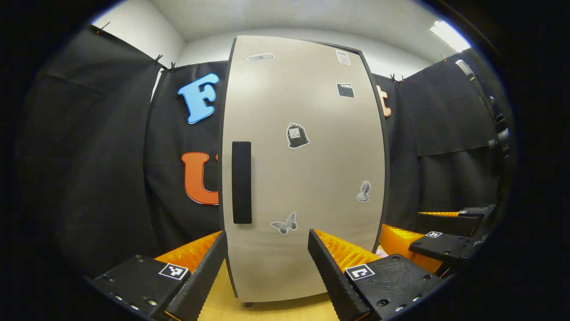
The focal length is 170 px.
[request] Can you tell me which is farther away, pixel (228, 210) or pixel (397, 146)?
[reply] pixel (397, 146)
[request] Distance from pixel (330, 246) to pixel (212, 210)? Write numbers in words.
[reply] seventy-two centimetres
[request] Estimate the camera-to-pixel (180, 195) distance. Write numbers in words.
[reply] sixty-eight centimetres
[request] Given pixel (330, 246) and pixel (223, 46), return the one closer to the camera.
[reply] pixel (330, 246)
